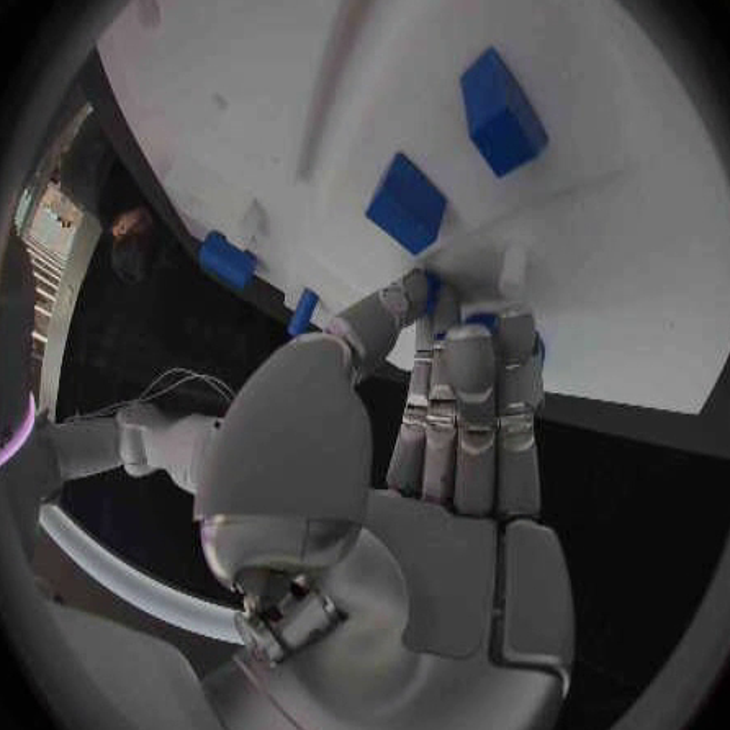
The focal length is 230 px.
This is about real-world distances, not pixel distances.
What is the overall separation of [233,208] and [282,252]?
2.28 inches

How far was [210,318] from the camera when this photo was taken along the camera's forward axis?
74.4cm

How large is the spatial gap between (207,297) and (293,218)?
2.756ft

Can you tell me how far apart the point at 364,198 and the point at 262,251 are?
5.85 inches

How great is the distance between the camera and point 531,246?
0.06m

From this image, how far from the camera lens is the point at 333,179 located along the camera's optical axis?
0.266 feet

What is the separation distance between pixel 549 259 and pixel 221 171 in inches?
6.63

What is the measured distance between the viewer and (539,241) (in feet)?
0.20

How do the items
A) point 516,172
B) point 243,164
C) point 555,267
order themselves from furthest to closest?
point 243,164
point 555,267
point 516,172

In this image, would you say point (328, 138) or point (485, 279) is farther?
point (485, 279)

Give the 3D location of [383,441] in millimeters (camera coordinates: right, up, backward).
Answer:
(80, -262, -932)

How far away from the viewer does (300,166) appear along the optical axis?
0.256 feet

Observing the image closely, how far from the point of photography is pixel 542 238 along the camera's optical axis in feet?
0.19

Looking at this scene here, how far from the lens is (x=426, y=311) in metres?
0.11

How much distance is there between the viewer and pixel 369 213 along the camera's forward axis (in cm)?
6.1

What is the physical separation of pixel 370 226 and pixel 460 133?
0.06 metres

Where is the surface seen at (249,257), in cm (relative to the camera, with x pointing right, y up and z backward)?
(-11.9, 8.8, -20.2)

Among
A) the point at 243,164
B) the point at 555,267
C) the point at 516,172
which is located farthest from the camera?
the point at 243,164

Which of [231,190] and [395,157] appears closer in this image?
[395,157]

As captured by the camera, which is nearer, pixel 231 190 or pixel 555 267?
pixel 555 267

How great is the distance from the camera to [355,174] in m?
0.07

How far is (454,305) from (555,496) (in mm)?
522

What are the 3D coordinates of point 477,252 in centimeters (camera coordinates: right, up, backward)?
(4.7, 3.8, -8.2)
